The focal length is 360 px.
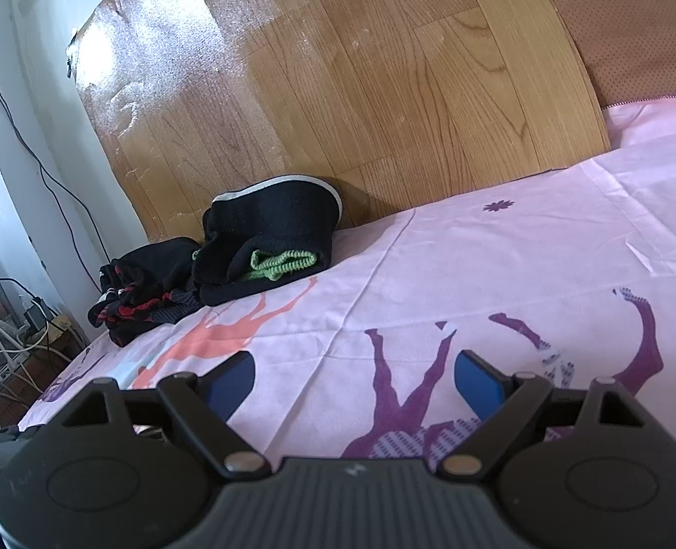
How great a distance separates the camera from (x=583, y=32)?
0.300 meters

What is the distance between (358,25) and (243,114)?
0.211 meters

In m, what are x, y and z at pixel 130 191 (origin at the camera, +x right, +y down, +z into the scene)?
(-0.409, -0.161, 0.635)

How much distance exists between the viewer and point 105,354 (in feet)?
1.572

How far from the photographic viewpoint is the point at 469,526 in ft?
0.142

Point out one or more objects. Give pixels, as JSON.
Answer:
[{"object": "brown padded cushion", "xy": [658, 35]}]

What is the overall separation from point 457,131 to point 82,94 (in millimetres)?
701

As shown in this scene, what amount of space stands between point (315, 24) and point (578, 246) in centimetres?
40.9

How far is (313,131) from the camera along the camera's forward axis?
48.6cm

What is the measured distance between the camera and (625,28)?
0.272m

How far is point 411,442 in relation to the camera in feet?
0.507

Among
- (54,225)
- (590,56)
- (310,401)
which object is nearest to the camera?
(310,401)

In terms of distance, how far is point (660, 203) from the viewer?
8.17 inches

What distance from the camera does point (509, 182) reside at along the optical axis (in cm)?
41.8

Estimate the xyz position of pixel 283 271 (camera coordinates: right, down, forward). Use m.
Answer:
(-0.059, -0.004, 0.398)

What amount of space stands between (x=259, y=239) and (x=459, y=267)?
232mm

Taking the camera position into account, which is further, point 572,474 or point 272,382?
point 272,382

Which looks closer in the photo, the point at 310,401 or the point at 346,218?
the point at 310,401
